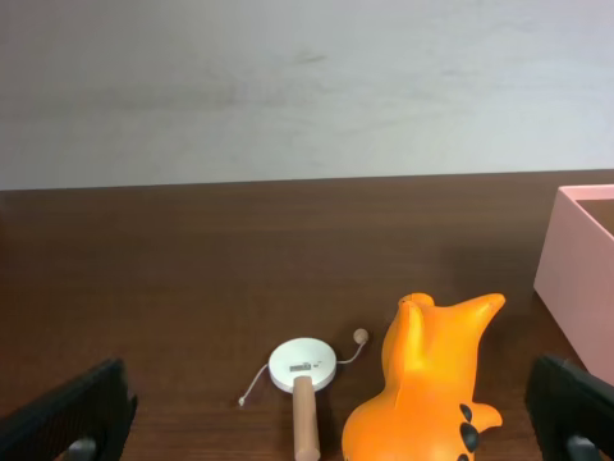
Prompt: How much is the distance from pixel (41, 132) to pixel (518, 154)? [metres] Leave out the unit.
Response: 0.699

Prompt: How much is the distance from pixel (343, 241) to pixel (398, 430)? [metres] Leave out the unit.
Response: 0.280

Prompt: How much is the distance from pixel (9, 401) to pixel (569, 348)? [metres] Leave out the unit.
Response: 0.422

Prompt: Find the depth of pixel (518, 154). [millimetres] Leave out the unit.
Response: 583

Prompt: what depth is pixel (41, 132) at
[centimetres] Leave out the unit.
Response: 63.2

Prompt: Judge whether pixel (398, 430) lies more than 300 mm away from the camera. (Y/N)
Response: N

